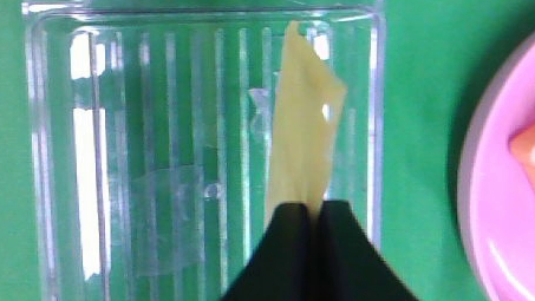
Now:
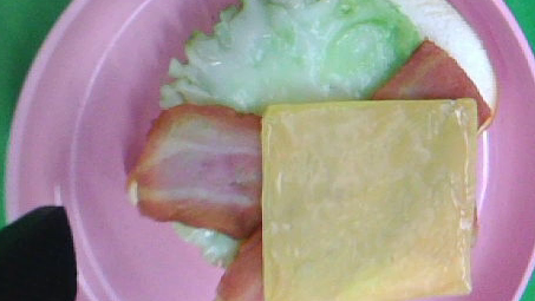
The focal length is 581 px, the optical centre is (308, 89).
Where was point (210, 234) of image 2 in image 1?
out of view
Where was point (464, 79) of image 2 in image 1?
out of view
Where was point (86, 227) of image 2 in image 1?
[483, 167]
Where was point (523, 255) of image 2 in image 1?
out of view
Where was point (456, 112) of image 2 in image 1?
out of view
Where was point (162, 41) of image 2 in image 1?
out of view
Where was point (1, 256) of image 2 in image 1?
on the gripper
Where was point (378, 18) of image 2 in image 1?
out of view
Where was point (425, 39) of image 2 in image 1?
out of view
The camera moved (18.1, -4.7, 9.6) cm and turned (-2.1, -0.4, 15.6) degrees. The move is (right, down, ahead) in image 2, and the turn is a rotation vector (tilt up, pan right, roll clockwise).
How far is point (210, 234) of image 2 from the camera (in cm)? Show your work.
Same point in image 1: out of view, so can't triangulate
Estimated depth ≈ 20.7 cm
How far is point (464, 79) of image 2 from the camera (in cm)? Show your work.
Same point in image 1: out of view, so can't triangulate
Estimated depth ≈ 22.8 cm
